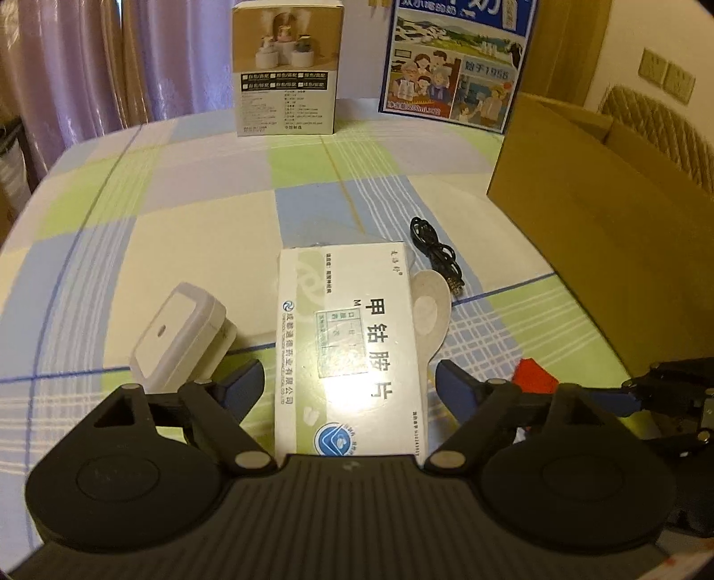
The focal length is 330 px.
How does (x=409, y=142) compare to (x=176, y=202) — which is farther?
(x=409, y=142)

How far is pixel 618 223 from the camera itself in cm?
19.5

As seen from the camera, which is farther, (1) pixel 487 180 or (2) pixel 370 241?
(1) pixel 487 180

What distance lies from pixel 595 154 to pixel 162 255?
1.188 feet

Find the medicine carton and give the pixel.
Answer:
(353, 339)

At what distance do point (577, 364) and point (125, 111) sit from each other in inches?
56.60

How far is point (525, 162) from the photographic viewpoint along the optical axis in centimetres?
27.7

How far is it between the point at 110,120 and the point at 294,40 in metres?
1.097

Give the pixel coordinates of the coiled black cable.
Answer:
[437, 254]

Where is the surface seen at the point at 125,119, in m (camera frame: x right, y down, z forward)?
(-0.874, -0.634, 0.923)

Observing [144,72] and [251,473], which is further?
[144,72]

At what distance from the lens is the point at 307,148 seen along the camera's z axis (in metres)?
0.379

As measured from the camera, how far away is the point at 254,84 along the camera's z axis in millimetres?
345

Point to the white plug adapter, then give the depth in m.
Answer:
(179,330), 0.150 m

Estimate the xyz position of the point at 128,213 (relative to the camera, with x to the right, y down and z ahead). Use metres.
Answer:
(-0.229, -0.073, 0.274)

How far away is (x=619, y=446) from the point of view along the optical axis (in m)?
0.051

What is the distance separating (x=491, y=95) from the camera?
44.7cm

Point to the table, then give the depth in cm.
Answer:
(179, 214), 27.8 cm

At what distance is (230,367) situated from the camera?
19.1 cm

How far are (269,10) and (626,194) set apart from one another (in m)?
0.401

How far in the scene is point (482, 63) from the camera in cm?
40.9
